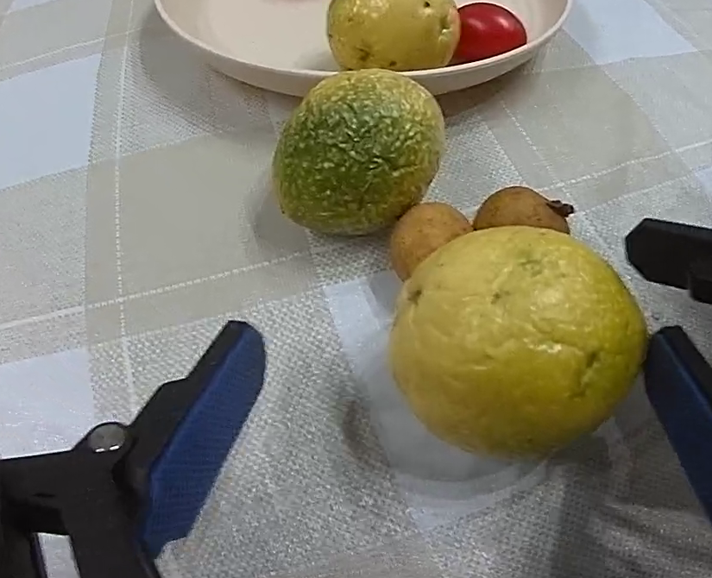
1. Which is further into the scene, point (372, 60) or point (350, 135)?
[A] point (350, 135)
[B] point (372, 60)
B
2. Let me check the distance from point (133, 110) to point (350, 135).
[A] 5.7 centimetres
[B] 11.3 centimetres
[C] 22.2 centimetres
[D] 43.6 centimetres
B
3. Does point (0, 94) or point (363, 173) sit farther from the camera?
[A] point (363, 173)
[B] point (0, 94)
B
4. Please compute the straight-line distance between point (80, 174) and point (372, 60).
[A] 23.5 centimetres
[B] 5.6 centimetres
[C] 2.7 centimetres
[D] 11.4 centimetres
D
